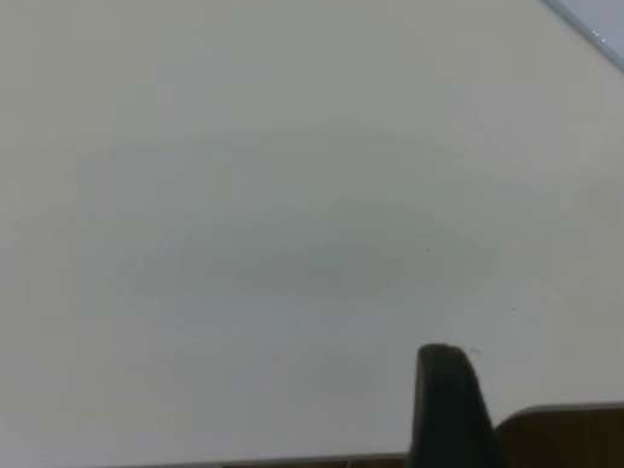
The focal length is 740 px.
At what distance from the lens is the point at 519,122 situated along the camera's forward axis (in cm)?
54.7

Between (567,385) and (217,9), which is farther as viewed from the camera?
(217,9)

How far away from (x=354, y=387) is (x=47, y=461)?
0.625 feet

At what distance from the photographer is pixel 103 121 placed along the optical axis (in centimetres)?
55.7

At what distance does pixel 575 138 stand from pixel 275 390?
282 mm

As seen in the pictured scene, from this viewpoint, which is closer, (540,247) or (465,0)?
(540,247)

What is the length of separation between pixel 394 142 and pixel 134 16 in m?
0.237

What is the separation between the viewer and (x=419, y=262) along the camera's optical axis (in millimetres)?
500

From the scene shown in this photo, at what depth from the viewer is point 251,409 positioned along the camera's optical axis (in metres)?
0.462

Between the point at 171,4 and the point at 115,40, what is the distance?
55 millimetres

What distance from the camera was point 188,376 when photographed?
0.472 meters

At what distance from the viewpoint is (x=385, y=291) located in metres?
0.492

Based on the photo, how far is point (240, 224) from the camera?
1.696 feet

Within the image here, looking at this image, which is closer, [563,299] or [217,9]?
[563,299]

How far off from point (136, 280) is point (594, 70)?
37.3 centimetres

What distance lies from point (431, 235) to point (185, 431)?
207 millimetres

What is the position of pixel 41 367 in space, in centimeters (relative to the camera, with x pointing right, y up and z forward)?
(-17.3, -8.5, 47.8)

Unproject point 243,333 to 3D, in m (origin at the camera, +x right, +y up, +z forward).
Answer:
(-0.045, -0.065, 0.483)

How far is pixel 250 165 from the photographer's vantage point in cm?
53.8

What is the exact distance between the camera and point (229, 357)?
0.476 metres

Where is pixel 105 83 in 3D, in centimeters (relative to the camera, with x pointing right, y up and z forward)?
(-15.8, 11.6, 57.1)
